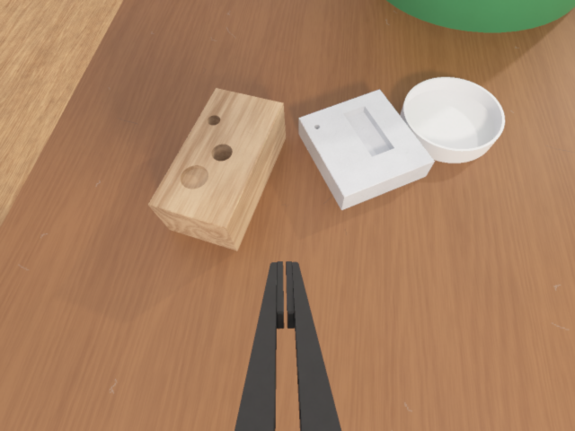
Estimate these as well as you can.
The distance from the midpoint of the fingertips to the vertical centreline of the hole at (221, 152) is 103 mm.
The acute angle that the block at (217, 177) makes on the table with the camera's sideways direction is 71 deg.
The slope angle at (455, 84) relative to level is 89 deg.
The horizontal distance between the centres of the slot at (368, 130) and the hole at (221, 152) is 102 mm.
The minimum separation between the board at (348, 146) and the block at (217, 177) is 10 mm.
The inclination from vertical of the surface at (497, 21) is 17 deg.
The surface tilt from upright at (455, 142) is 90 deg.
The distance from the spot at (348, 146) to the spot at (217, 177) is 91 mm.
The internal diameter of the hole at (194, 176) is 17 mm.
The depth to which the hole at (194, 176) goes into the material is 3 mm.
